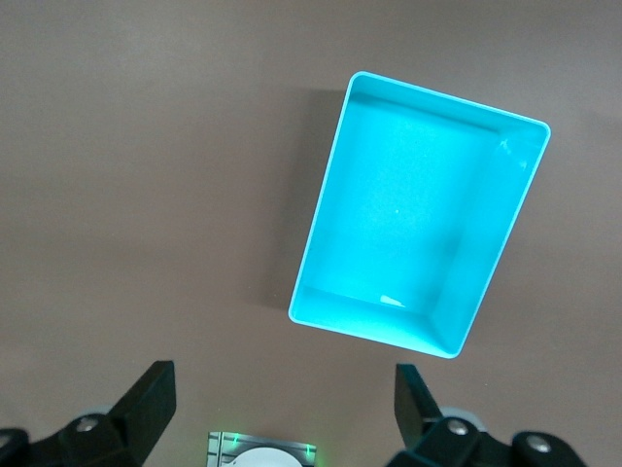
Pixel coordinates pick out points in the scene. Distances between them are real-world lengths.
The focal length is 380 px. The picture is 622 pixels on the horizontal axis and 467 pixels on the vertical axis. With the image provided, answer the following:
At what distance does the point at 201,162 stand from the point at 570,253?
1.874 ft

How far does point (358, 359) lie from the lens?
2.055ft

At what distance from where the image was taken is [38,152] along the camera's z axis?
0.54 metres

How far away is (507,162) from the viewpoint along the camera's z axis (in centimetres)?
48.0

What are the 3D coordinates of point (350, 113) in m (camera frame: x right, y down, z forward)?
(0.051, -0.168, 0.518)

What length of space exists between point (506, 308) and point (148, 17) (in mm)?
670

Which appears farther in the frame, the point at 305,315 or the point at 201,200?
the point at 201,200

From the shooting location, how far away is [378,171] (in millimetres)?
540

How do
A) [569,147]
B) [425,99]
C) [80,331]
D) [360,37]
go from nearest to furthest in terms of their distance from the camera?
1. [425,99]
2. [360,37]
3. [569,147]
4. [80,331]

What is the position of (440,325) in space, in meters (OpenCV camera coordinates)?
(0.186, 0.132, 0.546)

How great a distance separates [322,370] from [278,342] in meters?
0.09

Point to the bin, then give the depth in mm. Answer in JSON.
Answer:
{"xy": [419, 233], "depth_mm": 565}

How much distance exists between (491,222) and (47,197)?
2.071 ft

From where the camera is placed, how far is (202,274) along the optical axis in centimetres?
58.8

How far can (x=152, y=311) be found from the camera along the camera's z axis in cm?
60.7

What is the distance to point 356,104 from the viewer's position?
51.5cm

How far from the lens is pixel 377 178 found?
544 millimetres

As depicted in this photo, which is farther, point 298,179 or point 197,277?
point 197,277
